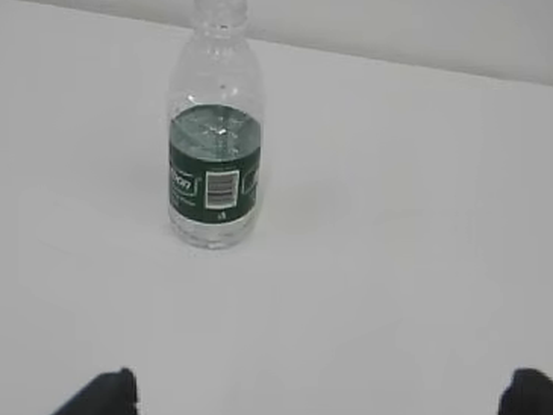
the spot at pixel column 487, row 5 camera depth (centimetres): 69.2
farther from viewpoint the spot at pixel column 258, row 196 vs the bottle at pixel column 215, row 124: spot at pixel column 258, row 196
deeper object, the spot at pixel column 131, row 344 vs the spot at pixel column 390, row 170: spot at pixel column 390, row 170
